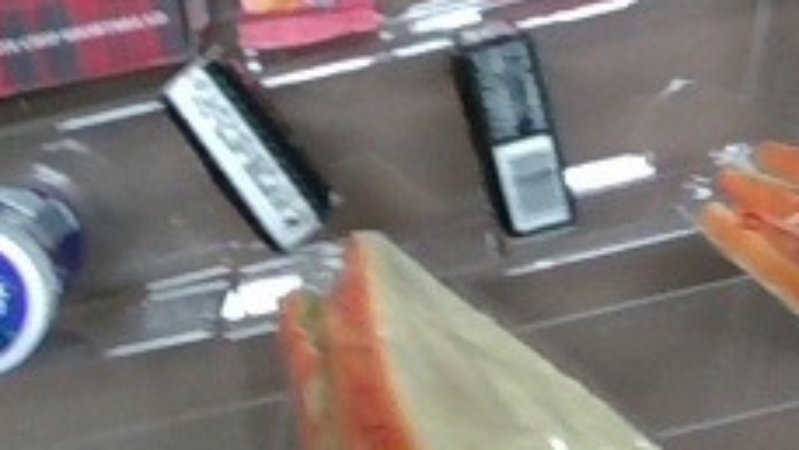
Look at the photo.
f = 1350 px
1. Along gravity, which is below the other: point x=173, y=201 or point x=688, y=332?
point x=688, y=332
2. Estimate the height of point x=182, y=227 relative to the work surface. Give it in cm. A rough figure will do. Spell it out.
two centimetres
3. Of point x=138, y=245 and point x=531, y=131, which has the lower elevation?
point x=138, y=245
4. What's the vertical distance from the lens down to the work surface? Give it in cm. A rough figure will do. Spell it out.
sixty-two centimetres
